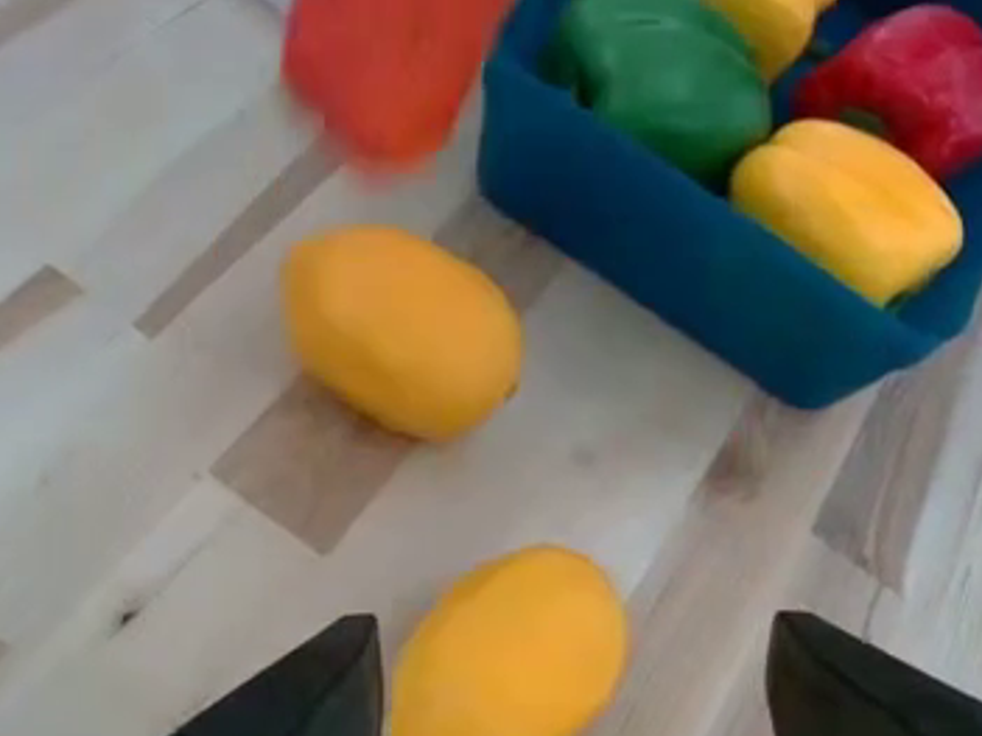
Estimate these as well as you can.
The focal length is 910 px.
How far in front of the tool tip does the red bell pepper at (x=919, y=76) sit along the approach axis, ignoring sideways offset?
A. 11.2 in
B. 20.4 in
A

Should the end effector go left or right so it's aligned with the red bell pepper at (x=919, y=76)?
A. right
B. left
A

